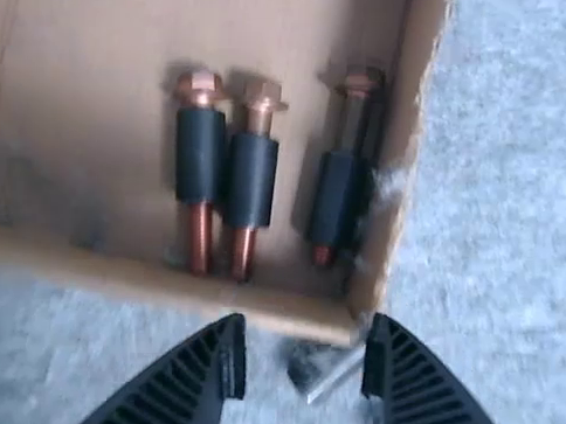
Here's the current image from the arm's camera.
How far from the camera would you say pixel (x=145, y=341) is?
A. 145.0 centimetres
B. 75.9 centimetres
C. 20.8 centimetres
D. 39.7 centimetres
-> C. 20.8 centimetres
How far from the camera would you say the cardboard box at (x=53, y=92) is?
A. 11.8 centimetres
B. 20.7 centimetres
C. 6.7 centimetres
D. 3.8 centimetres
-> B. 20.7 centimetres
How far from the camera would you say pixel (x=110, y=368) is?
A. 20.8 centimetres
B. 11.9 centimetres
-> A. 20.8 centimetres
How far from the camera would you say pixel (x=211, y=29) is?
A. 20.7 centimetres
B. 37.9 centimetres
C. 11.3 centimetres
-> A. 20.7 centimetres
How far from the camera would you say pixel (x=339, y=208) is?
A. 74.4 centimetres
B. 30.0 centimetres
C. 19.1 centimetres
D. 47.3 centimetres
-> C. 19.1 centimetres
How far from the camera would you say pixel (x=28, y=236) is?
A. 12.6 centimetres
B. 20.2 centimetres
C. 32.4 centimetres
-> B. 20.2 centimetres
